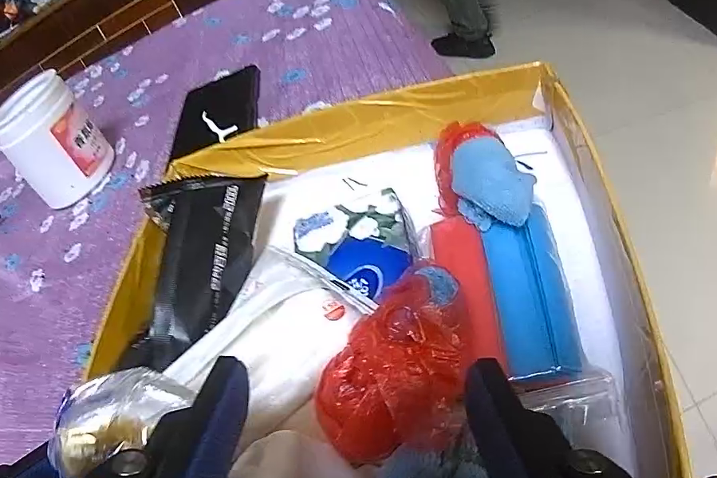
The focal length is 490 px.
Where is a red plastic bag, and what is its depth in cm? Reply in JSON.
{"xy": [390, 391], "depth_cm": 13.8}
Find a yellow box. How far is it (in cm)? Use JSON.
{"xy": [403, 117], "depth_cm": 26.0}
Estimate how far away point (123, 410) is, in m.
0.139
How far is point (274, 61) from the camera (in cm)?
43.7
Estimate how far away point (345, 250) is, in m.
0.212
